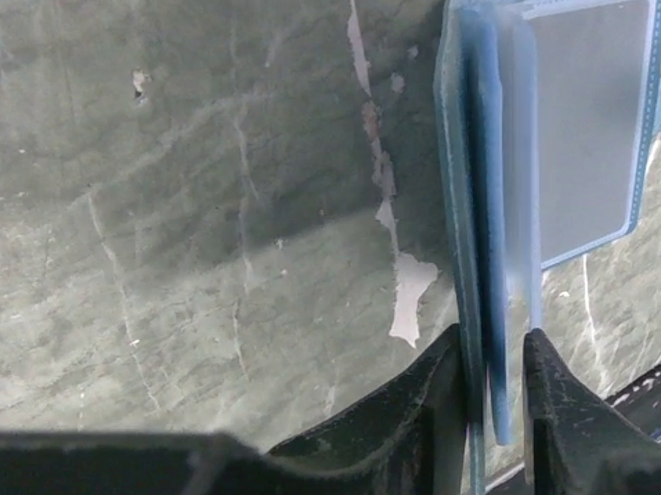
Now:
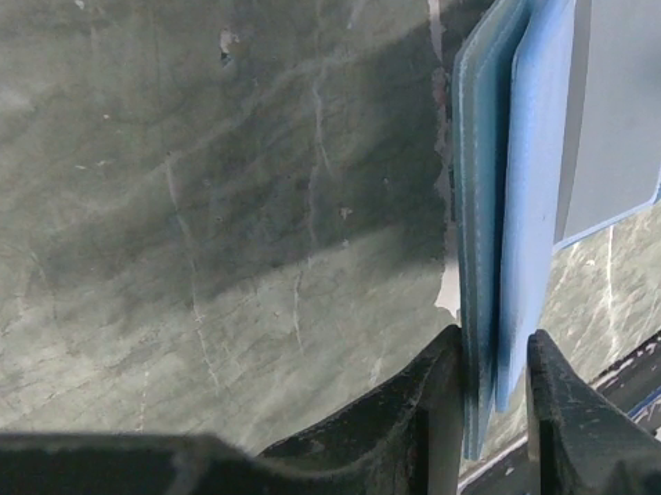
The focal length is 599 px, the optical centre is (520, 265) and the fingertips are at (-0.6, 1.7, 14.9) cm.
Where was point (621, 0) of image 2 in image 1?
[558, 32]
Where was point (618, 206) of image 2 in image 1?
[585, 236]
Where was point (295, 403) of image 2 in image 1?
[244, 429]
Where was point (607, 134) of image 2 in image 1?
[560, 165]
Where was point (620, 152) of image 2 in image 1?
[578, 183]
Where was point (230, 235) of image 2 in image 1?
[159, 263]
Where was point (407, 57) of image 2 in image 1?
[332, 92]
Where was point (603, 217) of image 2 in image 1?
[568, 247]
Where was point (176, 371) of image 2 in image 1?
[112, 393]
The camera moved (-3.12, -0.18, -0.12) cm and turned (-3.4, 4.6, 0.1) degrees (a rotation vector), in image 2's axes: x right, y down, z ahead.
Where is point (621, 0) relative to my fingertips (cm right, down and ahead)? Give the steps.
In image 1: (558, 32)
Lens distortion: small
With the camera's turn undone = (558, 32) rotated by (3.4, -4.6, -0.1) degrees = (510, -9)
Parallax in x = 510 - 621 = -111 px
Pixels from centre = 510 - 520 = -10 px
Depth = (focal length · move right - pixels from centre · move ahead) / parallax = (599 · (-3.12) - (-10) · (-0.12)) / (-111) = (-1868.88 - 1.2) / (-111) = -1870.08 / (-111) = 16.8 cm
Right of the camera = (x - centre x) · depth / focal length = (621 - 520) · 16.8 / 599 = 2.8 cm
Down from the camera = (y - centre y) · depth / focal length = (0 - 265) · 16.8 / 599 = -7.4 cm
Offset = (right, down, depth) - fingertips = (2.8, -7.4, 16.8) - (-0.6, 1.7, 14.9) = (3.4, -9.1, 1.9) cm
Between the fingers? no
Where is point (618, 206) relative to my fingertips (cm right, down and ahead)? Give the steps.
In image 1: (585, 236)
Lens distortion: small
With the camera's turn undone = (585, 236) rotated by (3.4, -4.6, -0.1) degrees = (537, 200)
Parallax in x = 537 - 618 = -81 px
Pixels from centre = 537 - 520 = 17 px
Depth = (focal length · move right - pixels from centre · move ahead) / parallax = (599 · (-3.12) - 17 · (-0.12)) / (-81) = (-1868.88 - (-2.04)) / (-81) = -1866.84 / (-81) = 23.0 cm
Right of the camera = (x - centre x) · depth / focal length = (618 - 520) · 23.0 / 599 = 3.8 cm
Down from the camera = (y - centre y) · depth / focal length = (206 - 265) · 23.0 / 599 = -2.3 cm
Offset = (right, down, depth) - fingertips = (3.8, -2.3, 23.0) - (-0.6, 1.7, 14.9) = (4.4, -4.0, 8.1) cm
Between the fingers? no
